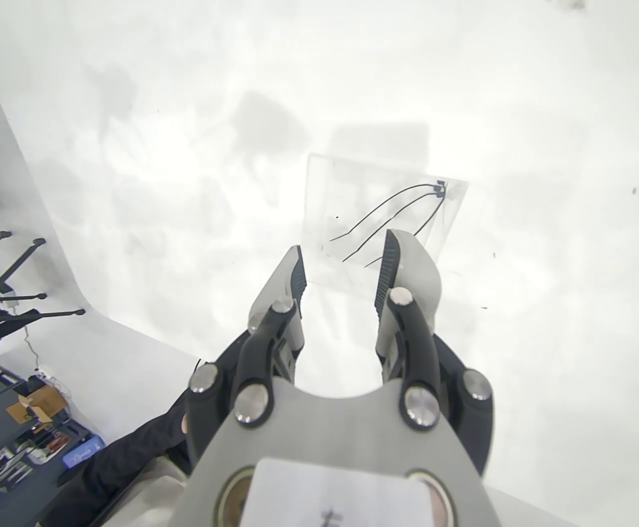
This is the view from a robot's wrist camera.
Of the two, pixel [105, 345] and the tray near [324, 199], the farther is pixel [105, 345].
